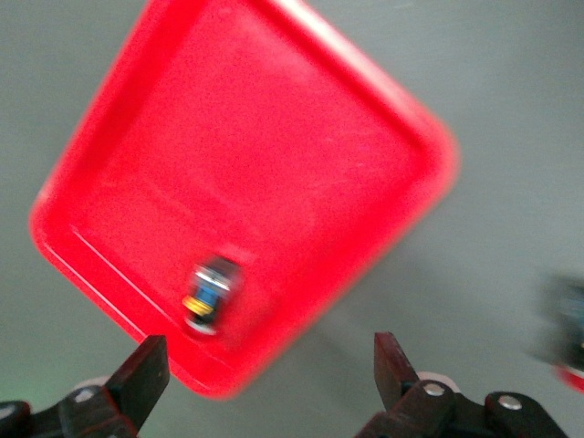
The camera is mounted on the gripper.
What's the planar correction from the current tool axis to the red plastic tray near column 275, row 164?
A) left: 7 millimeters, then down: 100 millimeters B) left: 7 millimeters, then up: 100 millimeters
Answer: B) left: 7 millimeters, then up: 100 millimeters
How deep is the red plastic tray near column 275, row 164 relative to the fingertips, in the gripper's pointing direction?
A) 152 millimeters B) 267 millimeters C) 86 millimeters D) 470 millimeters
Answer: A) 152 millimeters
